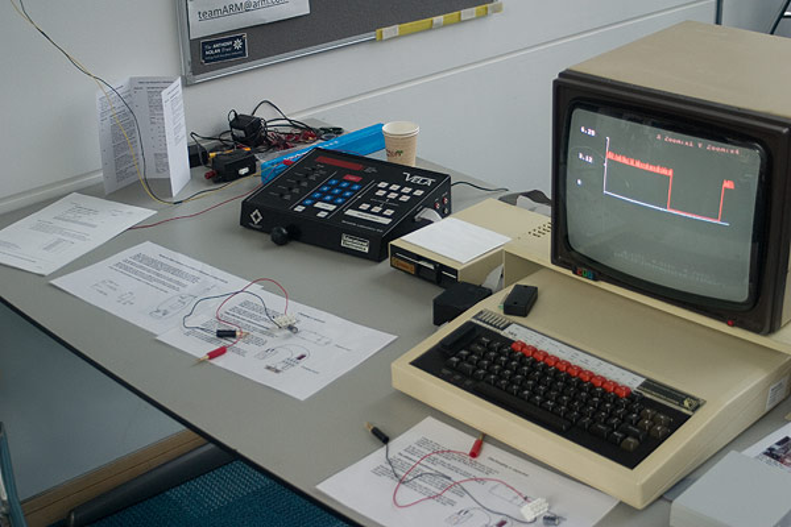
need width of the leaflet @ (143, 133)
Reply in plain English. Answer: Edge to edge, the leaflet @ (143, 133) spans 0.17 metres.
Which has the larger distance to the camera, the electronic component @ (346, 203) or the black keyboard key @ (522, 407)? Reply in plain English. Answer: In this photo, of the electronic component @ (346, 203) and the black keyboard key @ (522, 407), the more distant one is the electronic component.
The red cable @ (448, 486) — depth? Reply in plain English. Answer: Measured from the camera, the red cable @ (448, 486) is 1.71 metres away.
I'd like to know which is nearer the camera: the computer keyboard or the leaflet @ (143, 133). Reply in plain English. Answer: Of the computer keyboard and the leaflet @ (143, 133), nearest the camera position is the computer keyboard.
